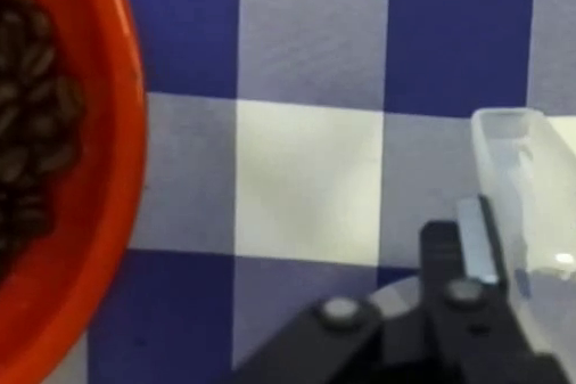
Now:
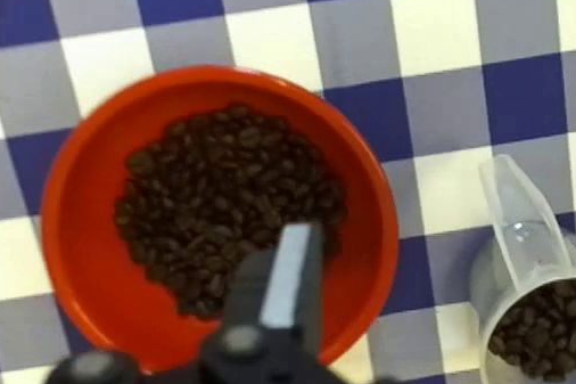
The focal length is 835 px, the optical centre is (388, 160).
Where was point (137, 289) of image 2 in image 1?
out of view
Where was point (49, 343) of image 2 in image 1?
out of view
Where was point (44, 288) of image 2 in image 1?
out of view
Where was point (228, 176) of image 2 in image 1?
out of view
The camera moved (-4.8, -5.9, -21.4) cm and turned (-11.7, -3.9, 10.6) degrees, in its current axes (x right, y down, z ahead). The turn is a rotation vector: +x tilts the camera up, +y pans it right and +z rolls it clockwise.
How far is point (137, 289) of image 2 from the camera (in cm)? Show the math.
Match in image 1: out of view, so can't triangulate
Depth by eye ≈ 43.6 cm
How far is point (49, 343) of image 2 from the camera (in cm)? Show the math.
Match in image 1: out of view, so can't triangulate
Depth by eye ≈ 46.8 cm
